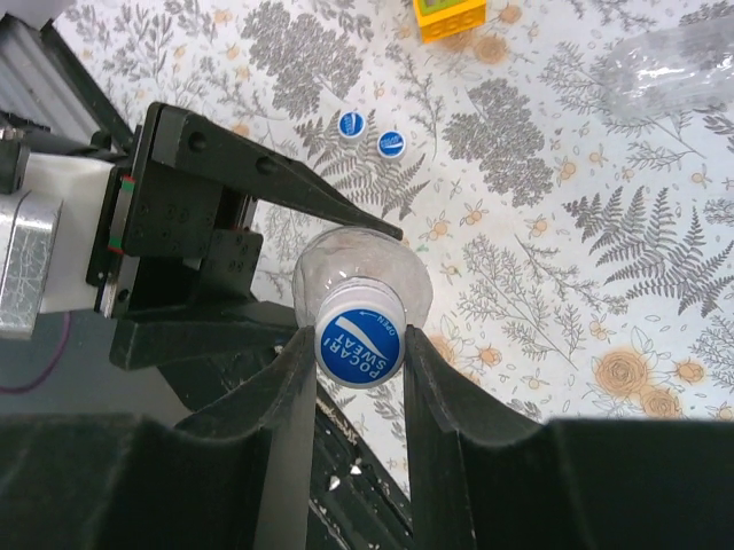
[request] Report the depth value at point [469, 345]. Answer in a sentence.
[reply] It's roughly 44 cm from the lens.
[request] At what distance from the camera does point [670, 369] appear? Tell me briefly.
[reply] Depth: 40 cm.
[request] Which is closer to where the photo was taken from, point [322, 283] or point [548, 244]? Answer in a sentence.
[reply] Point [322, 283] is nearer the lens.
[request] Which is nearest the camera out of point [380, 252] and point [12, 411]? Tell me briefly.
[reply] Point [380, 252].
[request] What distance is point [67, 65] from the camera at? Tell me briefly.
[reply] Around 56 cm.
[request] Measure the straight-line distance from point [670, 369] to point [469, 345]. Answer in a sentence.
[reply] I get 18 cm.
